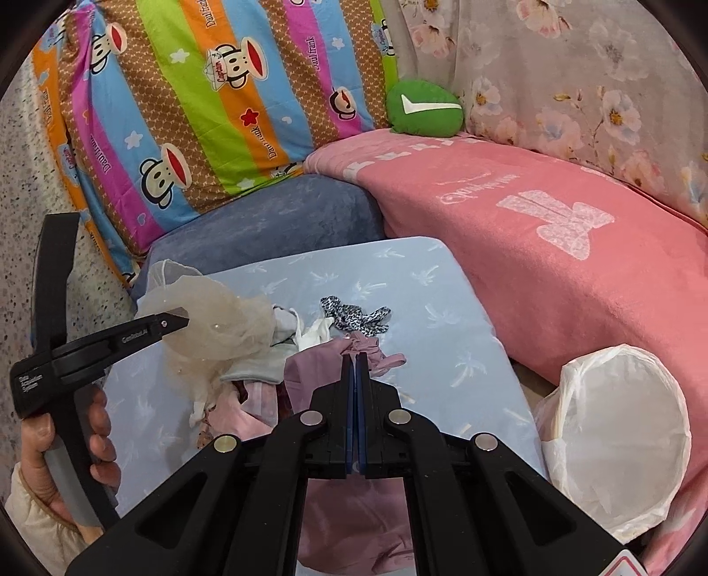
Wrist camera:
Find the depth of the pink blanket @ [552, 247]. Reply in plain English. In camera coordinates, the pink blanket @ [552, 247] has a depth of 0.347 m.
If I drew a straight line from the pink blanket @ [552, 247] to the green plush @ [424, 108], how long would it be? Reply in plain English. The segment joining the pink blanket @ [552, 247] and the green plush @ [424, 108] has a length of 0.955 m.
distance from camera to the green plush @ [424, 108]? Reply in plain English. Relative to the camera, the green plush @ [424, 108] sits at a depth of 0.953 m.
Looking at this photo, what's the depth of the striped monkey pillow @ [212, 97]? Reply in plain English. From the lens, the striped monkey pillow @ [212, 97] is about 0.626 m away.
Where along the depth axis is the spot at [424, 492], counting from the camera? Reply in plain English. The estimated depth of the spot at [424, 492] from the camera is 0.050 m.
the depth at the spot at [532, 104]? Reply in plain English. The z-distance from the camera to the spot at [532, 104] is 0.643 m.
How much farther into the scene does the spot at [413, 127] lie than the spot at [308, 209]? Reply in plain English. Behind the spot at [308, 209], at a greater camera distance, sits the spot at [413, 127], by 0.277 m.
